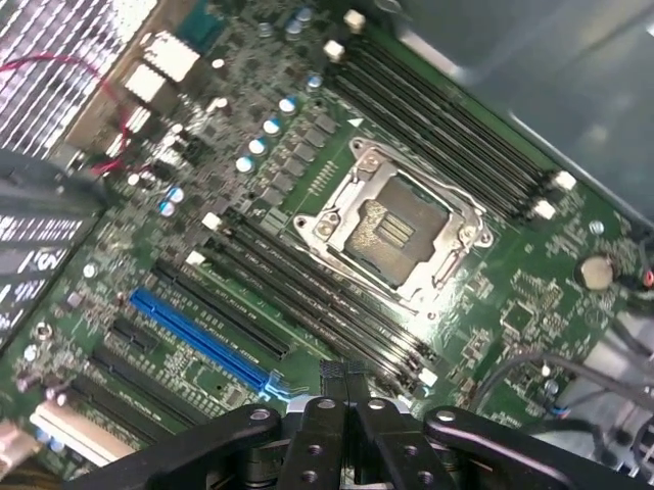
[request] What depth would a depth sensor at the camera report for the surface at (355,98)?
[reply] About 23.1 centimetres.
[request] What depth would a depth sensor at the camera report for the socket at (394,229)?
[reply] About 23.5 centimetres.
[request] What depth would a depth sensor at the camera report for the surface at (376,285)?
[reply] About 23.6 centimetres.
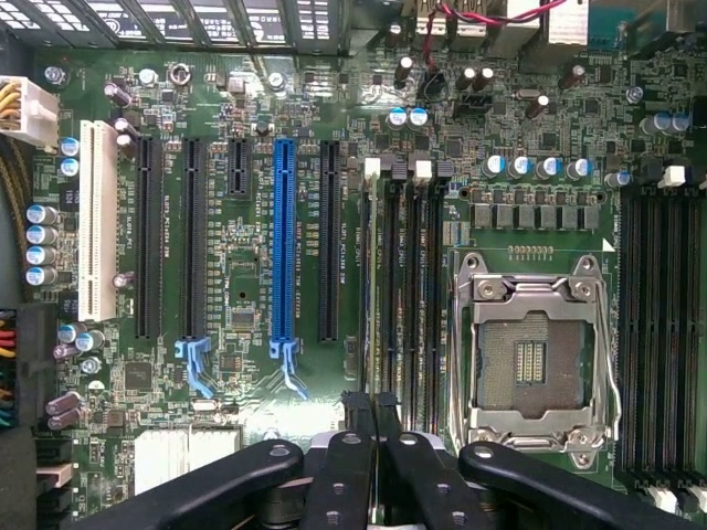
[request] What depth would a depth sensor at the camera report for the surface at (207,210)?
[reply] About 20.0 centimetres.
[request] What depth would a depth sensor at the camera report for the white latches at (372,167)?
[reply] About 18.5 centimetres.
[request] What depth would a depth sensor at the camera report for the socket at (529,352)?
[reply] About 20.4 centimetres.
